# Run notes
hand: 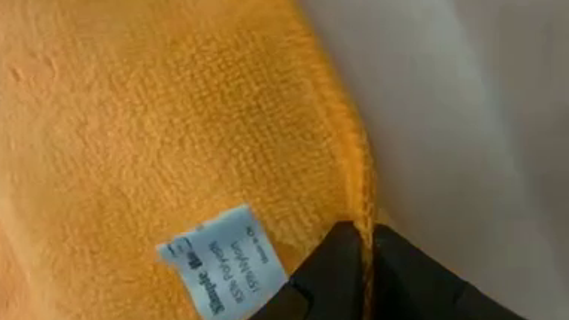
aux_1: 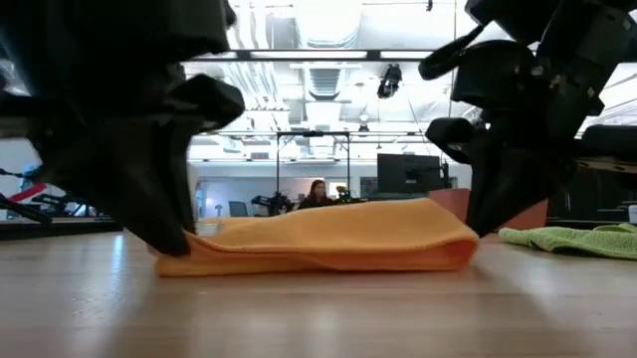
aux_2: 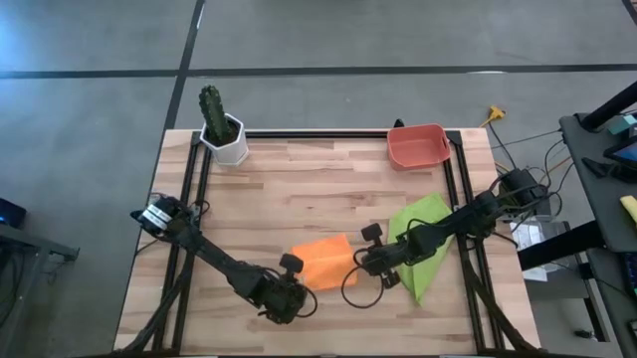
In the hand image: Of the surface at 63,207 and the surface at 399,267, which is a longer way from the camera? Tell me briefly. Probably the surface at 63,207.
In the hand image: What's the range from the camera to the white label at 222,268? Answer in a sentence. It's about 0.120 metres away.
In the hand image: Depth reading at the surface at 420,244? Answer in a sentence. The surface at 420,244 sits about 0.114 metres away.
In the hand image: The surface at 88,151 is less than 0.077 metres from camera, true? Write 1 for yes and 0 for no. 0
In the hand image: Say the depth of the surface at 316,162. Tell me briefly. Approximately 0.119 metres.
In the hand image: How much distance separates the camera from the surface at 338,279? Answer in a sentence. It's about 0.075 metres away.
